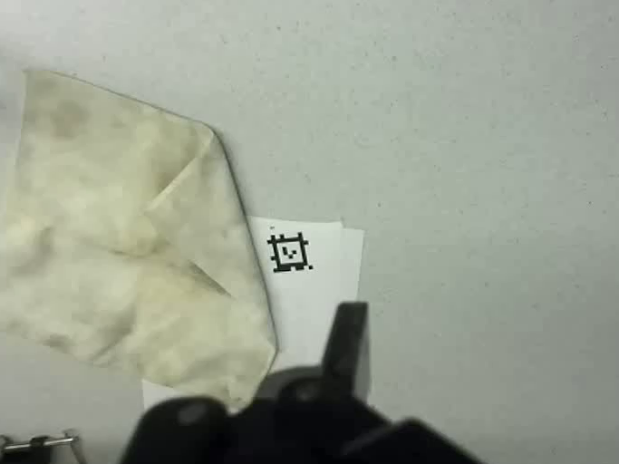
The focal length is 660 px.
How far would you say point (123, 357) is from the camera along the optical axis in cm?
75.1

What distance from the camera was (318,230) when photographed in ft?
2.15

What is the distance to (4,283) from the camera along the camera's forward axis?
2.418 ft

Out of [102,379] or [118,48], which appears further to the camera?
[102,379]

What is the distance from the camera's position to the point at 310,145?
2.053 feet

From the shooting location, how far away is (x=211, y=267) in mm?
678

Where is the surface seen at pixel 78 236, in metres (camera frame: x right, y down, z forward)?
(-0.224, 0.005, 0.702)

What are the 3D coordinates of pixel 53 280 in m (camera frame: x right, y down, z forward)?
(-0.257, 0.050, 0.727)

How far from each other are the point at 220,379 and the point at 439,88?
38.7cm

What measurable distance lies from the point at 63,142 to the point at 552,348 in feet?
1.70

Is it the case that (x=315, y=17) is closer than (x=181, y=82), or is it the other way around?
(x=315, y=17)

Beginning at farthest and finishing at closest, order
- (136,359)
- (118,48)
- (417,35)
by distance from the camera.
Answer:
(136,359)
(118,48)
(417,35)

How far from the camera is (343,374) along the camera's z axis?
125mm

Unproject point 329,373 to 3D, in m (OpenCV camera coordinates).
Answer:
(0.004, 0.027, 0.126)

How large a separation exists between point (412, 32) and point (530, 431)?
44.3 cm

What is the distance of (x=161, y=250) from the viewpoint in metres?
0.69

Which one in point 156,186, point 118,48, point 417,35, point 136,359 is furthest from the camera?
point 136,359

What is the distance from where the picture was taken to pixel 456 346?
678mm

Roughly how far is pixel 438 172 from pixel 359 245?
4.21 inches

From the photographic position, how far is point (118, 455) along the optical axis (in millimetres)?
804

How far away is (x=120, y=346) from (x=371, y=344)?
26.6 cm

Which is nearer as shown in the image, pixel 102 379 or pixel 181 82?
pixel 181 82
